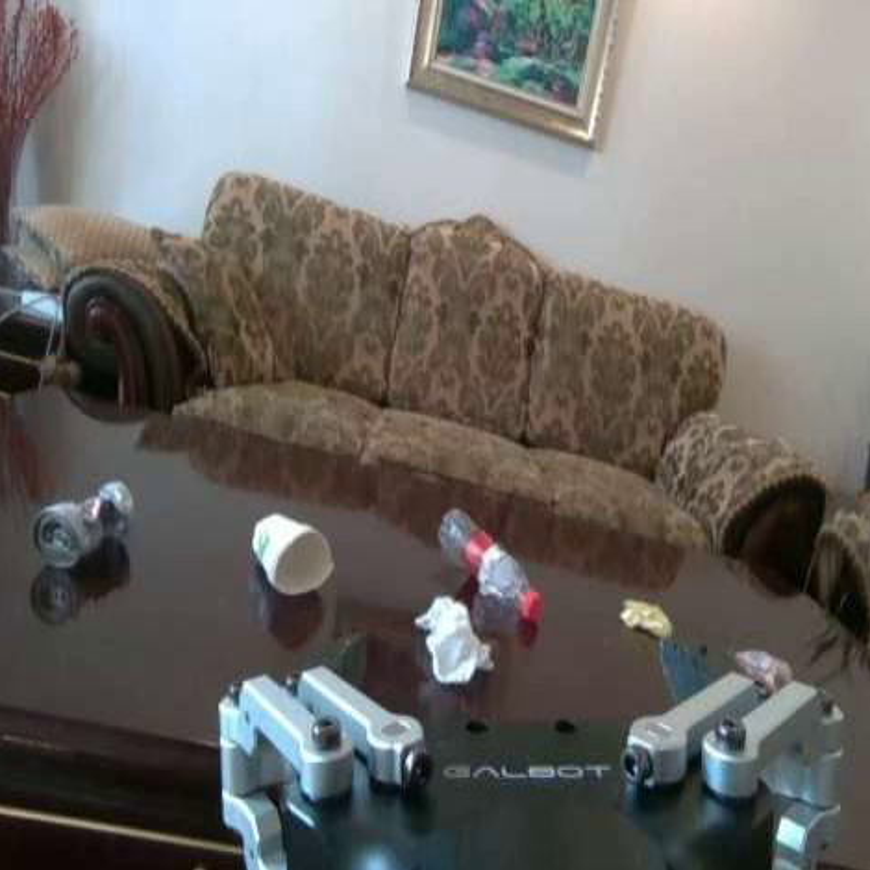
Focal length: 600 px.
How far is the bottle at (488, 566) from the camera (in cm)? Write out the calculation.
Physical size ≈ 20.4 cm
Edge pixels: (441, 522), (539, 614)
Size in the image = sqrt((539 - 441)^2 + (614 - 522)^2) = 134 px
Depth = focal length * physical size / size in the image = 600 * 20.4 / 134 = 91.3 cm
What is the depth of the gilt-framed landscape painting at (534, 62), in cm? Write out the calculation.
Physical size ≈ 80.0 cm
Edge pixels: (416, 46), (606, 73)
Size in the image = sqrt((606 - 416)^2 + (73 - 46)^2) = 192 px
Depth = focal length * physical size / size in the image = 600 * 80.0 / 192 = 250.0 cm
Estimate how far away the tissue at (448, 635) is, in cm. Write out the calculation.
Physical size ≈ 9.9 cm
Edge pixels: (431, 604), (471, 679)
Size in the image = sqrt((471 - 431)^2 + (679 - 604)^2) = 85 px
Depth = focal length * physical size / size in the image = 600 * 9.9 / 85 = 69.9 cm
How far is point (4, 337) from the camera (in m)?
1.746
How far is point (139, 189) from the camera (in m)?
2.491
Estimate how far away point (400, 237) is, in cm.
234.9
